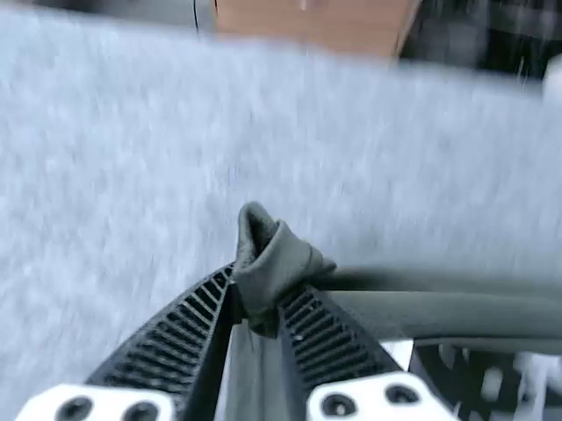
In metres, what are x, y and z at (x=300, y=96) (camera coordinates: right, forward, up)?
(0.023, 0.300, 0.082)

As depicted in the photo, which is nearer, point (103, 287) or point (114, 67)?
point (103, 287)

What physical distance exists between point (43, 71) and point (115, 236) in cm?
16.9

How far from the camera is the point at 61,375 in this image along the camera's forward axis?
231 mm

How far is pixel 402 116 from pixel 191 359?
24.8 centimetres

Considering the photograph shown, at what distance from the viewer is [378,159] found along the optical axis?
0.273 m

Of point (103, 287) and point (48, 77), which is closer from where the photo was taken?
point (103, 287)

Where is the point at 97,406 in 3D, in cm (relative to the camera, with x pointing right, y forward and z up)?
(-3.0, 6.9, -3.5)

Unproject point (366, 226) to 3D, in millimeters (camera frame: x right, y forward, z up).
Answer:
(61, 253, -13)

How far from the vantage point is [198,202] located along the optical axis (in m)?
0.269

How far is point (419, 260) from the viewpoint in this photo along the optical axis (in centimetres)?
24.2

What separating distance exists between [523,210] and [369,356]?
21.7cm

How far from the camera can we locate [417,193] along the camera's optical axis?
26.1 centimetres

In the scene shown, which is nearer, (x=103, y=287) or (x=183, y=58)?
(x=103, y=287)

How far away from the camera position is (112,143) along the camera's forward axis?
0.968 feet

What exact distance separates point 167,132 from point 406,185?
0.568 feet

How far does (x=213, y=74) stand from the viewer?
0.314 metres

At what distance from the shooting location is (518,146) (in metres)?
0.269

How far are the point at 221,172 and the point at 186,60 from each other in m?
0.108

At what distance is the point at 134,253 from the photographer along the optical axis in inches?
10.16

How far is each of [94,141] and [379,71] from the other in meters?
0.220
